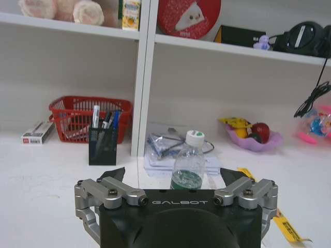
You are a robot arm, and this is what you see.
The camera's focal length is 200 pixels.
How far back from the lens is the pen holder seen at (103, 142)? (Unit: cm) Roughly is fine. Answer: 52 cm or so.
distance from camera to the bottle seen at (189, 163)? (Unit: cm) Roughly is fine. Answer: The bottle seen at (189, 163) sits about 36 cm away.
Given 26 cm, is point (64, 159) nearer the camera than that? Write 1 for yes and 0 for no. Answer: 0
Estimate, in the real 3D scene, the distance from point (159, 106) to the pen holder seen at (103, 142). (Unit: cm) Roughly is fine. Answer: They're about 35 cm apart.
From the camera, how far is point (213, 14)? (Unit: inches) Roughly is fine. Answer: Roughly 26 in from the viewpoint.
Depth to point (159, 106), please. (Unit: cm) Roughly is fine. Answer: Approximately 82 cm.
